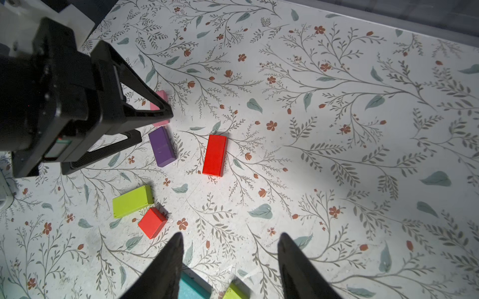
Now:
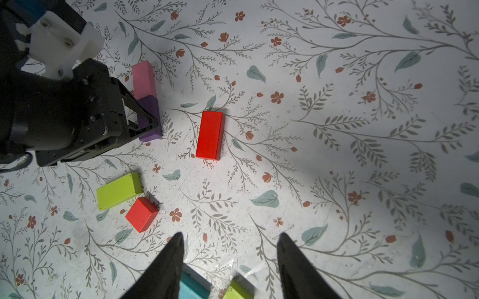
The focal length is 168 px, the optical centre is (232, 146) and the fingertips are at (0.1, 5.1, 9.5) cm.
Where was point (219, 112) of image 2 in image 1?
[223, 136]
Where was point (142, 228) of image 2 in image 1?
[152, 235]
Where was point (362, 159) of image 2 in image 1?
[340, 179]
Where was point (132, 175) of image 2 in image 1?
[146, 187]
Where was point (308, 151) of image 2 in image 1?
[297, 172]
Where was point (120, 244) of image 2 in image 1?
[130, 250]
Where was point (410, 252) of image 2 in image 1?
[379, 258]
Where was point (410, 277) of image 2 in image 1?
[379, 280]
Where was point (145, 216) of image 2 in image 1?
[156, 225]
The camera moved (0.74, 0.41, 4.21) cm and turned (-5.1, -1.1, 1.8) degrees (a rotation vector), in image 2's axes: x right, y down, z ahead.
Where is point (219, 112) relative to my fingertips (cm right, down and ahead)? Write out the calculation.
In image 1: (223, 136)
Lens distortion: small
With the camera's turn undone = (223, 136) rotated by (5.1, 1.1, -1.8) degrees = (226, 121)
Parallax in y = 121 - 112 = 9 px, too small to triangulate
Depth ≈ 22.4 cm
Right of the camera ≈ -1.6 cm
Down from the camera ≈ -4.2 cm
Offset = (right, down, depth) - fingertips = (-1.6, -4.2, 22.4) - (0.1, 5.1, 9.5) = (-1.7, -9.3, 12.9) cm
Would the fingertips close on that exact spot? no
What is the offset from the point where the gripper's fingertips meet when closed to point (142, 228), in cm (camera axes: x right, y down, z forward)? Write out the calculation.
In image 1: (152, 235)
Lens distortion: small
With the camera's turn undone = (152, 235) rotated by (5.1, 1.1, -1.8) degrees = (162, 218)
Parallax in x = 162 - 142 = 20 px
Pixels from centre = 162 - 232 = -70 px
Depth = (focal length × move right - pixels from centre × move ahead) / parallax = (168 × 0.74 - (-70) × 4.21) / 20 = (124.32 - (-294.7)) / 20 = 419.02 / 20 = 21.0 cm
Right of the camera ≈ -11.2 cm
Down from the camera ≈ 9.5 cm
Offset = (right, down, depth) - fingertips = (-11.2, 9.5, 21.0) - (0.1, 5.1, 9.5) = (-11.3, 4.4, 11.5) cm
Would the fingertips close on that exact spot? no
